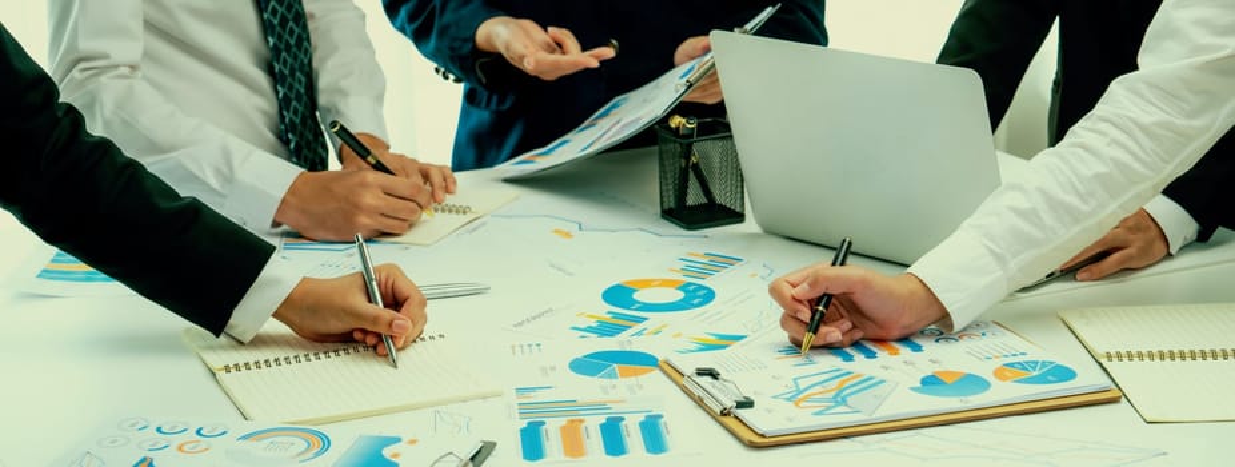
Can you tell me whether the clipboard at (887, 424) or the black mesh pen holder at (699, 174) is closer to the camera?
clipboard
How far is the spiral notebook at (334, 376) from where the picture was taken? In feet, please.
4.1
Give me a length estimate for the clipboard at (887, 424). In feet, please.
0.9
